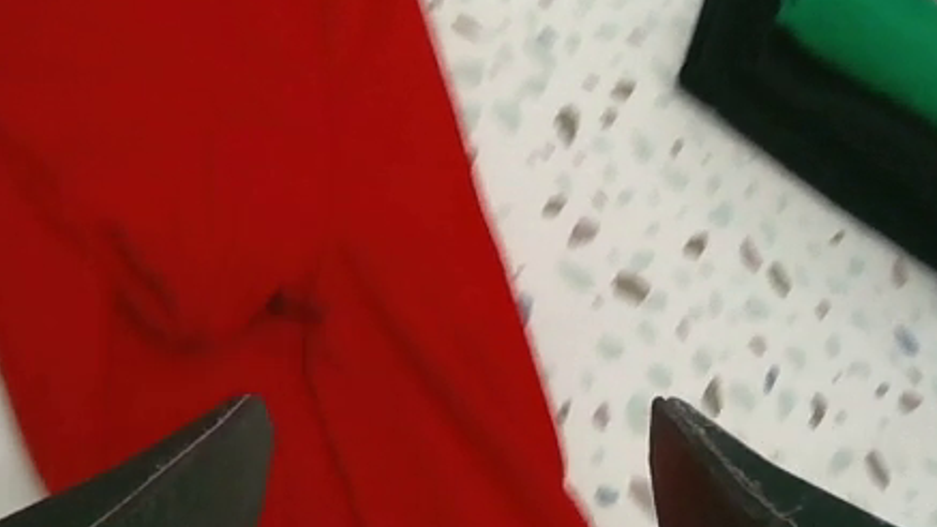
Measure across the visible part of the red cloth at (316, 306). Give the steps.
Actual size ≈ 21.0 cm
Edges: (13, 409), (494, 246)
Size in the image = √((494 − 13)² + (409 − 246)²) = 508 px
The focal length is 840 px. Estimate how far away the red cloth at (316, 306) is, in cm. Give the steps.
Depth = focal length × actual size / size in the image = 840 × 21.0 / 508 = 34.7 cm
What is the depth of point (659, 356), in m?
0.43
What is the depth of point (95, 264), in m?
0.31
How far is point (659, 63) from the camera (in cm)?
53.8
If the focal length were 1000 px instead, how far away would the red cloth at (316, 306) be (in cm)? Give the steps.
Depth = focal length × actual size / size in the image = 1000 × 21.0 / 508 = 41.3 cm
